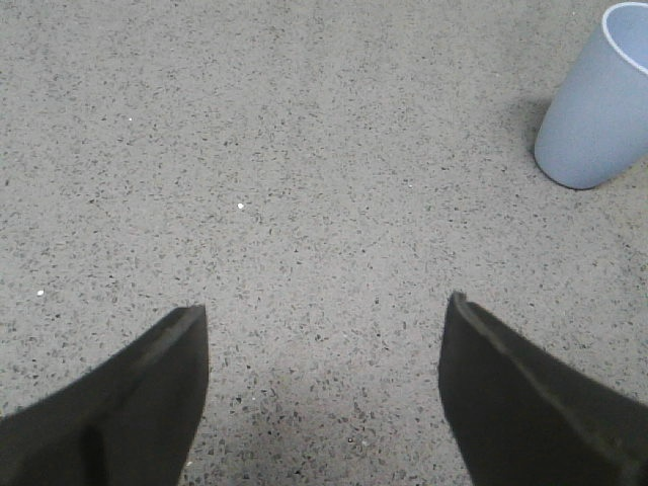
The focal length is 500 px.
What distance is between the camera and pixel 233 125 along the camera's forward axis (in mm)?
338

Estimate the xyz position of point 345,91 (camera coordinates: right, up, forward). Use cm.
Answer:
(1.6, 9.7, 37.5)

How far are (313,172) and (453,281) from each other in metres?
0.112

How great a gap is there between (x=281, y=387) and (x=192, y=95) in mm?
209

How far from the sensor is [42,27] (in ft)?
1.179

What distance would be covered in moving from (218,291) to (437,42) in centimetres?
29.1

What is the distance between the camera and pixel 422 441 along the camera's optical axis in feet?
0.803

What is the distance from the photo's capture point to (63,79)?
0.336 m

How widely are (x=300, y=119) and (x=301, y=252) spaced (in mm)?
108

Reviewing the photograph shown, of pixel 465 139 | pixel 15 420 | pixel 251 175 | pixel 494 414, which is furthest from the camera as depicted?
pixel 465 139

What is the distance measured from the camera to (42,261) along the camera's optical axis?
0.264 meters

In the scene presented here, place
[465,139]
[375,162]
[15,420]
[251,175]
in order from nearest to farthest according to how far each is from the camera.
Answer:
[15,420], [251,175], [375,162], [465,139]

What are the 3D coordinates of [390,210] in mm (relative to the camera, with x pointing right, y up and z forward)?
(42, 7, 320)

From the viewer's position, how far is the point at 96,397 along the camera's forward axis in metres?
0.074

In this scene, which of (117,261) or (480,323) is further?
(117,261)

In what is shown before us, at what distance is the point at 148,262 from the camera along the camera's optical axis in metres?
0.273

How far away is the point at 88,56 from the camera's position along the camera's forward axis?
351 millimetres

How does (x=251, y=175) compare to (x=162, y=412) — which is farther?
(x=251, y=175)

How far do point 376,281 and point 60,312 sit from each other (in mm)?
167

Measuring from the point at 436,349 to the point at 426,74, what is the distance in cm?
22.9

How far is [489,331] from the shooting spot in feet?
0.313

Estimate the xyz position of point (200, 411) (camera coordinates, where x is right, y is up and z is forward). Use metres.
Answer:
(-0.027, -0.041, 0.107)

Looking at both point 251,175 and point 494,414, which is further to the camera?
point 251,175
